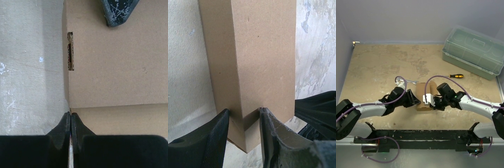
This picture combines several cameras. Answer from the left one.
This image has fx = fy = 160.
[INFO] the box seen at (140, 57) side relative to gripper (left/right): right
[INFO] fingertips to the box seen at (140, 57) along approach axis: 21 millimeters
